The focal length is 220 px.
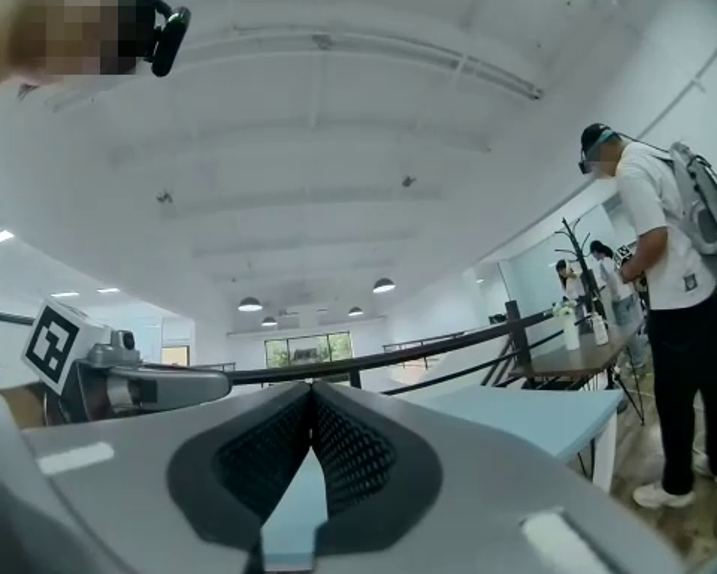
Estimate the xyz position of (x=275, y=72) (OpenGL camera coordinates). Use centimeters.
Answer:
(-73.6, 217.2, -162.4)

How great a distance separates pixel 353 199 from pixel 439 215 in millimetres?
2102

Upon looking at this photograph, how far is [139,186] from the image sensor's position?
2.181 m

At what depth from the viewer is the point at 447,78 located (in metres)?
2.048

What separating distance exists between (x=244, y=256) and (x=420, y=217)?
13.740 feet

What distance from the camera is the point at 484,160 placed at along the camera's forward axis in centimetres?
338.7

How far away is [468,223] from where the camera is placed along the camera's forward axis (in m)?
4.132

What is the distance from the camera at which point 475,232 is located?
4.000 m

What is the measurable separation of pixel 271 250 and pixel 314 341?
317.1 cm

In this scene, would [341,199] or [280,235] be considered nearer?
[341,199]

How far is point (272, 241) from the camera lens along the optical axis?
4.700 metres

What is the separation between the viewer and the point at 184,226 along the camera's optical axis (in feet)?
11.142

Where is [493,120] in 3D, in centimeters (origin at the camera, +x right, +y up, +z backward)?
(210.8, 237.9, -271.9)

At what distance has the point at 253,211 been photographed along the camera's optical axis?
3.597 m

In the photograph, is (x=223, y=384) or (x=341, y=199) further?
(x=341, y=199)

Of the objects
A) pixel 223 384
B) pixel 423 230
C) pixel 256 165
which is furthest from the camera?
pixel 423 230

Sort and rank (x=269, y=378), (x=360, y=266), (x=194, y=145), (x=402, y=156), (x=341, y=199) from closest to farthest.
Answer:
(x=269, y=378), (x=194, y=145), (x=402, y=156), (x=341, y=199), (x=360, y=266)

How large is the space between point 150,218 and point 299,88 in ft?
10.899

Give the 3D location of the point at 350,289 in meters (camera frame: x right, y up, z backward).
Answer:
(-0.251, -0.071, -7.129)

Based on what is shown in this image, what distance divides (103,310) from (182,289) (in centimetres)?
283.6

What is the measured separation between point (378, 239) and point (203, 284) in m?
4.622

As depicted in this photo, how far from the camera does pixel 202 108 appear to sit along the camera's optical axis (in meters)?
1.674

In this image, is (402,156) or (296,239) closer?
(402,156)
